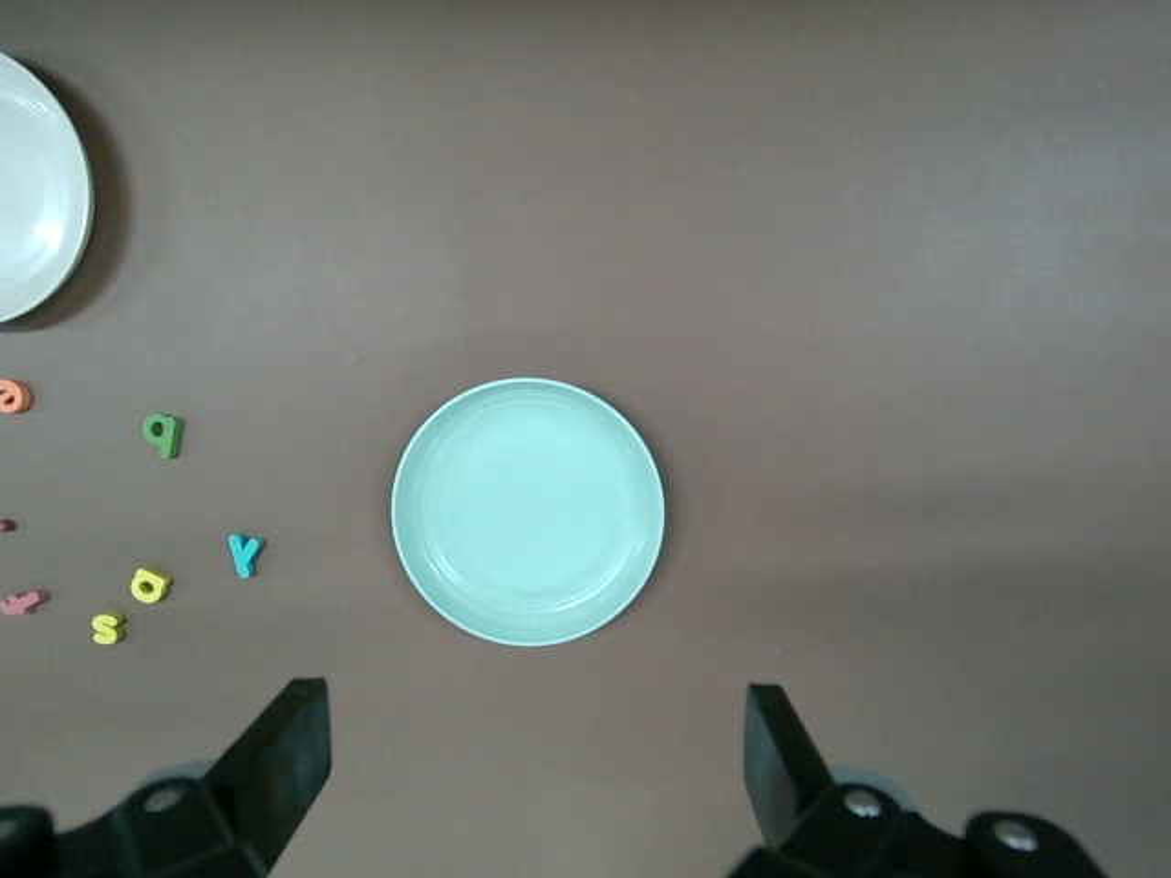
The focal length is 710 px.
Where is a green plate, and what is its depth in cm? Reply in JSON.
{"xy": [526, 498], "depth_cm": 53.4}
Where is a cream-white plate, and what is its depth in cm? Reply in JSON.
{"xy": [46, 187], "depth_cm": 51.7}
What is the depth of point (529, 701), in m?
0.559
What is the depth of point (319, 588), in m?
0.554
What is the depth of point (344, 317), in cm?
52.7
